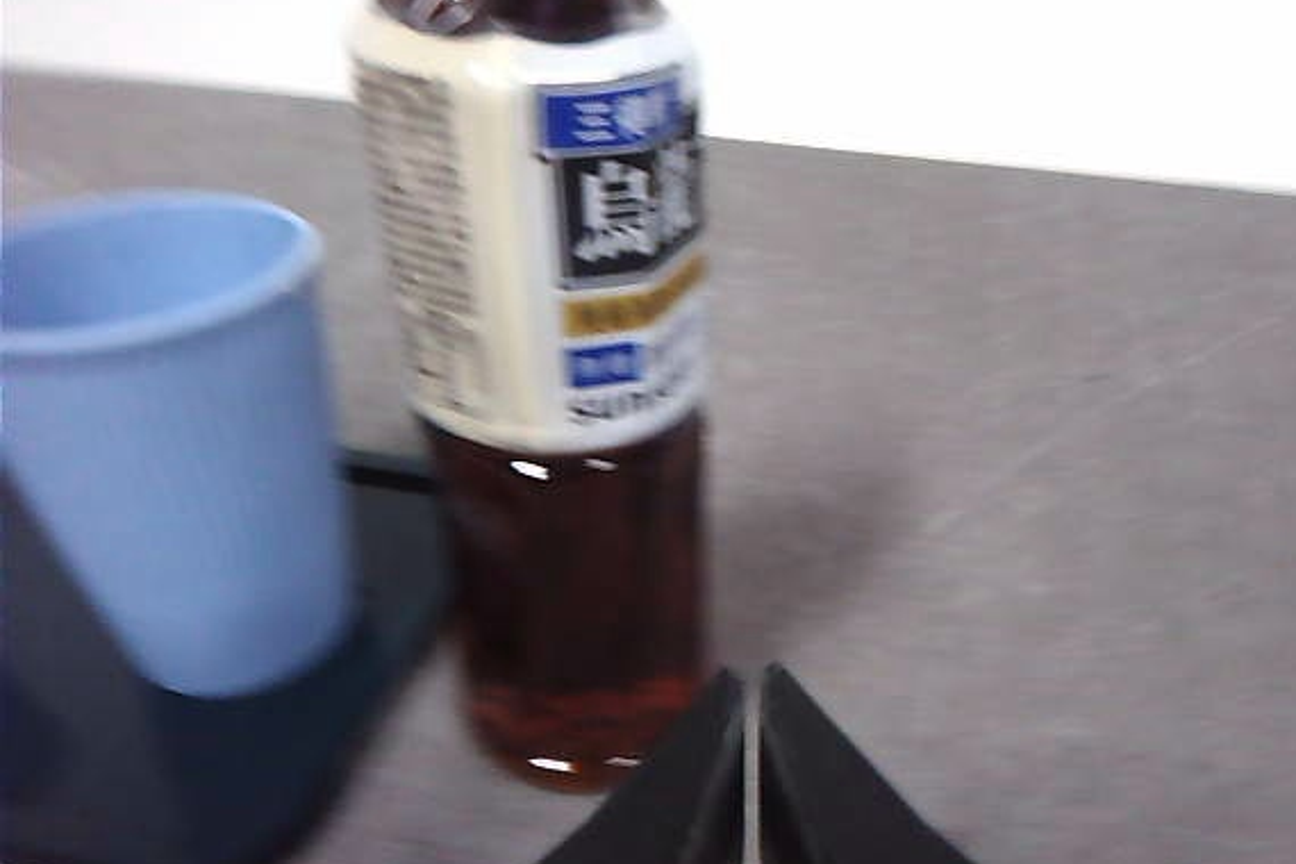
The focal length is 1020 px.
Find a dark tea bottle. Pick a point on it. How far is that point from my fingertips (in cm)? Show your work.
Where the fingertips would meet: at (754, 702), depth ≈ 12.3 cm
Dark tea bottle: at (560, 321), depth ≈ 19.4 cm
Forward = object depth - fingertip depth = 19.4 - 12.3 = 7.1 cm
Right of the fingertips ≈ -3.6 cm
Down from the fingertips ≈ -5.5 cm
Straight-line distance = √(forward² + right² + down²) = √(7.1² + (-3.6)² + (-5.5)²) = 9.7 cm
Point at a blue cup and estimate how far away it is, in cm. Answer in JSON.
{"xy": [158, 449], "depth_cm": 21.8}
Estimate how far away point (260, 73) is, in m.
0.713
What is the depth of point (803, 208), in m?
0.586
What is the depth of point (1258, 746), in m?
0.269
